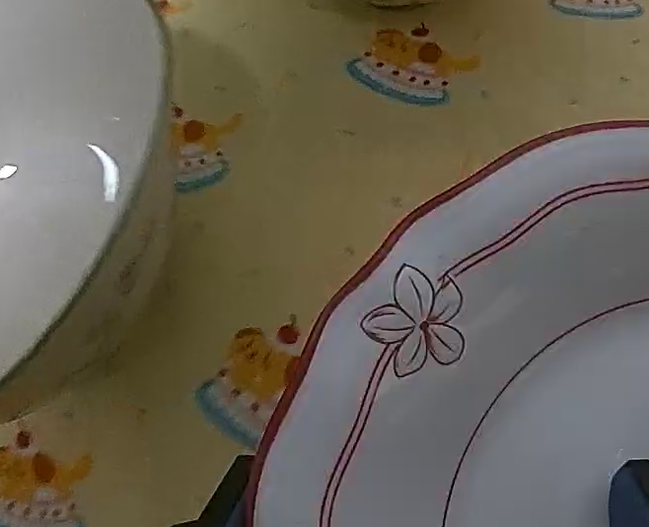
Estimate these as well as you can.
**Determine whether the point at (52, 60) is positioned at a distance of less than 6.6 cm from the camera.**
No

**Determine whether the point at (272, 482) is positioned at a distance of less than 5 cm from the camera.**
No

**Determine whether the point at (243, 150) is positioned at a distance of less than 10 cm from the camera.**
No

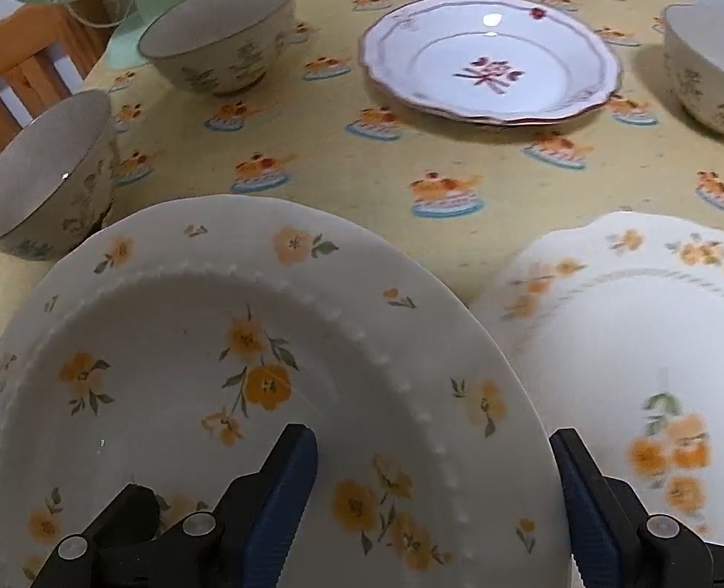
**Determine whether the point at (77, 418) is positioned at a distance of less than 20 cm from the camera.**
Yes

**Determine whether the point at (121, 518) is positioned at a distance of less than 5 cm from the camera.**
No

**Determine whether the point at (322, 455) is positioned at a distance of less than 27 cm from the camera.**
Yes

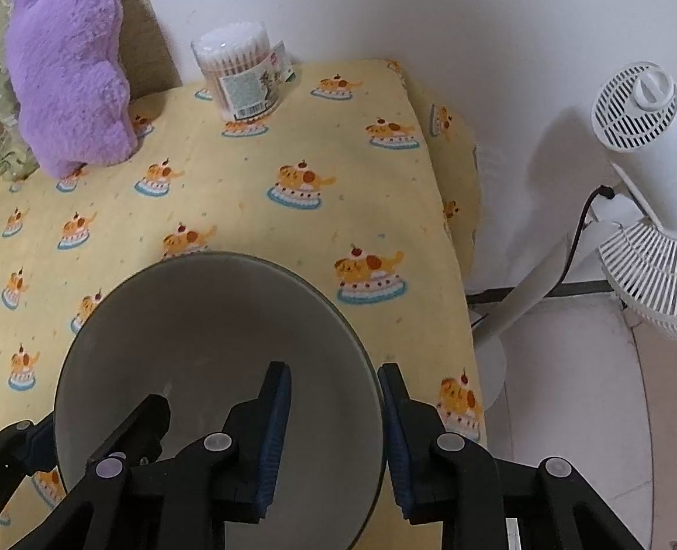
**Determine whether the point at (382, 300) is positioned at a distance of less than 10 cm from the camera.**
No

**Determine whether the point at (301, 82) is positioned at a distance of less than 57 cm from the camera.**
Yes

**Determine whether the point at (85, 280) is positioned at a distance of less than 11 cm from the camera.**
No

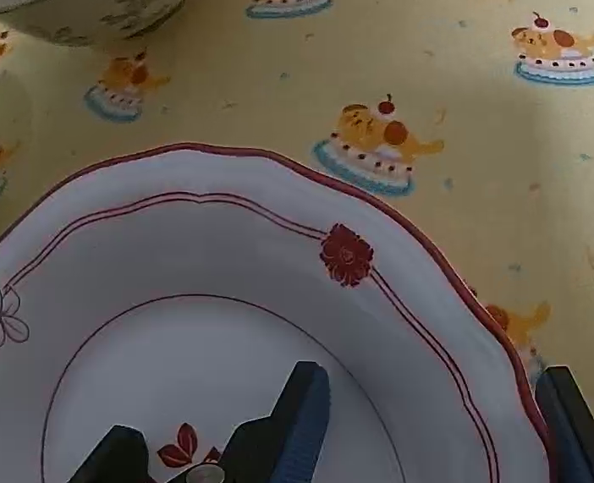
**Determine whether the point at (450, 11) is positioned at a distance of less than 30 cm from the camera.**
Yes

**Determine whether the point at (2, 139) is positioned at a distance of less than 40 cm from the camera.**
Yes

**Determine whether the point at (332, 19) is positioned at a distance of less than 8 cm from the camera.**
No

